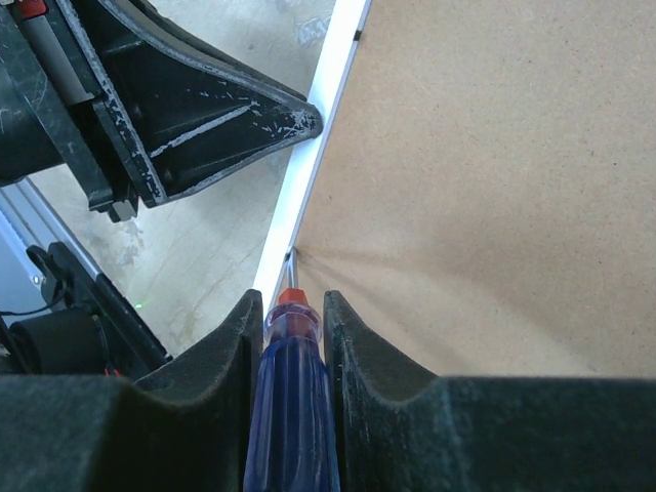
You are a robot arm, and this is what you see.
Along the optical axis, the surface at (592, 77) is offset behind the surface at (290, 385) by forty-three millimetres.
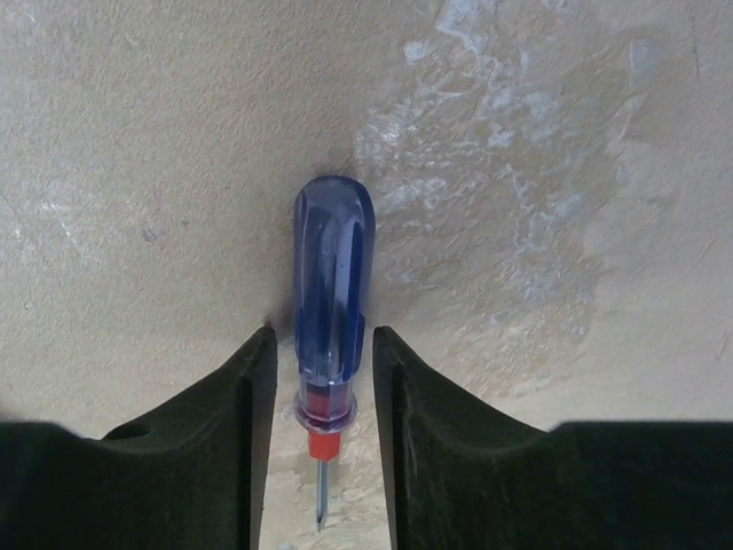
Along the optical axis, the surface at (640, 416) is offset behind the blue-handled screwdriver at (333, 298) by one hundred thirteen millimetres.
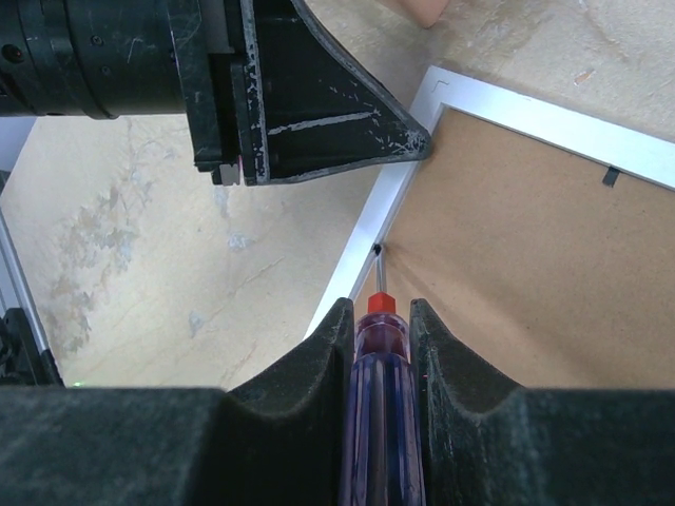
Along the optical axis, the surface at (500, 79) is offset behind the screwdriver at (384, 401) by one hundred two millimetres.
